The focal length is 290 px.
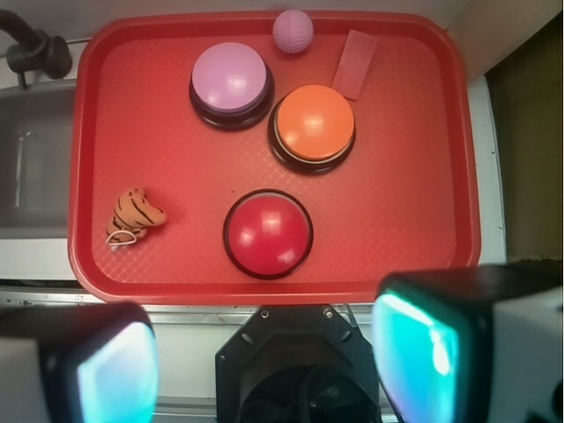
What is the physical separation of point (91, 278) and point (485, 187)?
433 mm

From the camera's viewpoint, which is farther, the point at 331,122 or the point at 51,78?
the point at 51,78

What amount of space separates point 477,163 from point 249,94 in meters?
0.265

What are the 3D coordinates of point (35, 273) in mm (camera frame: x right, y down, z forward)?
(-248, 62, 293)

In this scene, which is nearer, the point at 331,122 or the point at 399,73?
the point at 331,122

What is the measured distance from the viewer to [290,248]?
0.260 metres

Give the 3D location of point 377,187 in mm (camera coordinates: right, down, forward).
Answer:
(114, -30, 300)

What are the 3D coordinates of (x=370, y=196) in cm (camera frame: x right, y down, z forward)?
(10.6, -2.0, 29.9)

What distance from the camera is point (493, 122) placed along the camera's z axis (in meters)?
0.323

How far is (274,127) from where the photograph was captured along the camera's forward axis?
0.903 feet

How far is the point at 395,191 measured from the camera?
300 millimetres

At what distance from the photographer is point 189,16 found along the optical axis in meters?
0.305

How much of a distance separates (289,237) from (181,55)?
9.12 inches

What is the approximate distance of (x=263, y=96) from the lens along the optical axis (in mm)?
282

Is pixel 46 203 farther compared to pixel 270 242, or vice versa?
pixel 46 203

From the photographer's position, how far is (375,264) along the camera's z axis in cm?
29.3

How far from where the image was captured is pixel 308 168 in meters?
0.288

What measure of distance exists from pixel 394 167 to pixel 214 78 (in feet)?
0.665

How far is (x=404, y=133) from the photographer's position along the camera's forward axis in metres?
0.307

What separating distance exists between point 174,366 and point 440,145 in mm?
361

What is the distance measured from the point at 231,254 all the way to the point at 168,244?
0.071m
